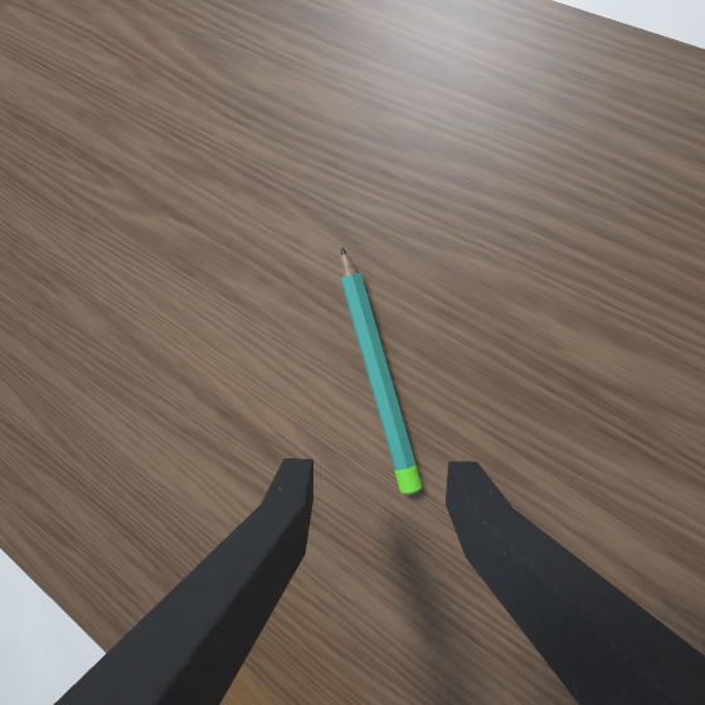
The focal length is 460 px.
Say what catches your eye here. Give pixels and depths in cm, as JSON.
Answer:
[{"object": "pencil", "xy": [379, 377], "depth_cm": 18.1}]

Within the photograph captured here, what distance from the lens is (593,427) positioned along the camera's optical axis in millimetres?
163

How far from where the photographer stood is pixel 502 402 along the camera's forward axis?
0.17m

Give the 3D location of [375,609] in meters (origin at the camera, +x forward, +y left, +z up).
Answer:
(0.203, -0.010, -0.114)

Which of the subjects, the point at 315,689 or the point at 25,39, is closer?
the point at 315,689

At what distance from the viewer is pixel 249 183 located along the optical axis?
0.20 metres

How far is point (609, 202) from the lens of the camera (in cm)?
15.3

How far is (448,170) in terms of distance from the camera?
17.1cm

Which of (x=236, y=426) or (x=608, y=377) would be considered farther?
(x=236, y=426)

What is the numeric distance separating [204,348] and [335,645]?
15.2 cm

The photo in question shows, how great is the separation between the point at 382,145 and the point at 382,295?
0.06m

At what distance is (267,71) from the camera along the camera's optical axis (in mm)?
193

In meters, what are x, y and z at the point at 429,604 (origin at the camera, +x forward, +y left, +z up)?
(0.193, -0.033, -0.107)

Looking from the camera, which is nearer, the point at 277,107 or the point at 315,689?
the point at 277,107

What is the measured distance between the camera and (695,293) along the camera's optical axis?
0.15 metres

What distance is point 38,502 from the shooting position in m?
0.28

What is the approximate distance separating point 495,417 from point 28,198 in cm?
27.1

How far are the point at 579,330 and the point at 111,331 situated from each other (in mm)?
223
